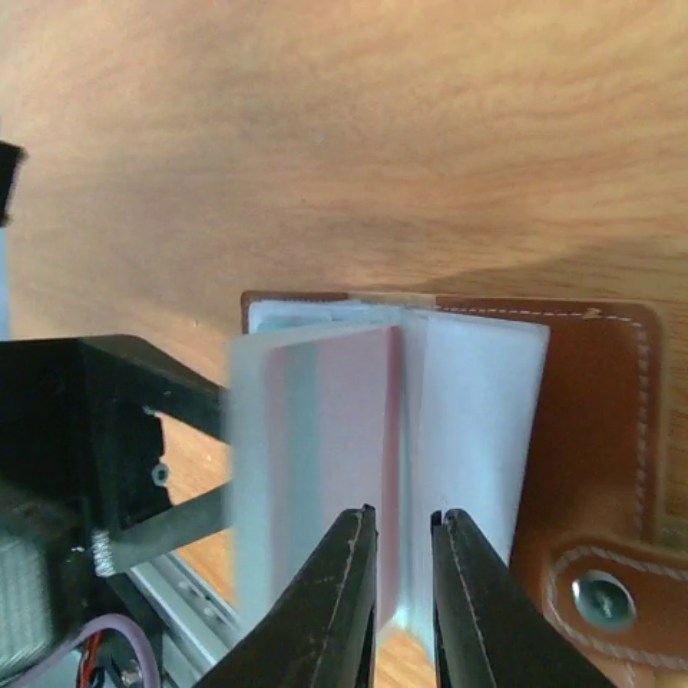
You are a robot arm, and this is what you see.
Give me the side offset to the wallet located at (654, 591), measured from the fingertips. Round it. Right: 0.04 m.
